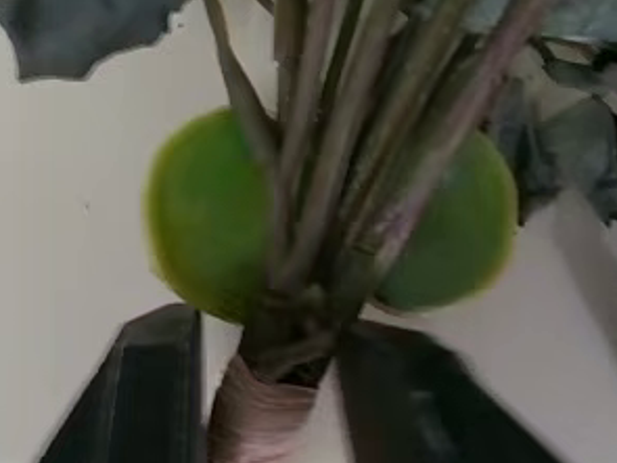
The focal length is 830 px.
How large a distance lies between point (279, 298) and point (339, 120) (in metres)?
0.021

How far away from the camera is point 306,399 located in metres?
0.100

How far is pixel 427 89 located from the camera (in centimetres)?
9.1

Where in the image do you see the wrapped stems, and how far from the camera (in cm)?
(254, 455), 10.1 cm

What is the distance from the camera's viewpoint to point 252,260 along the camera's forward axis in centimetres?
9.6

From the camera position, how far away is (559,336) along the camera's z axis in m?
0.130

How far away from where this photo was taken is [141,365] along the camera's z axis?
84mm

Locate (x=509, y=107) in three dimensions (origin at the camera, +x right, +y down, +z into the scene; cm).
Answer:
(2.9, -1.8, 12.5)

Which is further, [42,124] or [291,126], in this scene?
[42,124]

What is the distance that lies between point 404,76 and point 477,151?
0.062 feet

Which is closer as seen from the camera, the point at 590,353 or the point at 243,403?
the point at 243,403

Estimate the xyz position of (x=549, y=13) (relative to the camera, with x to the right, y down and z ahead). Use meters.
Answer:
(0.027, -0.025, 0.099)

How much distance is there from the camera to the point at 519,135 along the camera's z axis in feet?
0.412

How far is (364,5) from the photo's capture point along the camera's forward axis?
90mm

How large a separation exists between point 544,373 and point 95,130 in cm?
7.7

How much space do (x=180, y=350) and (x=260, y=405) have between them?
0.016 metres

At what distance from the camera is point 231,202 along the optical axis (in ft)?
0.314
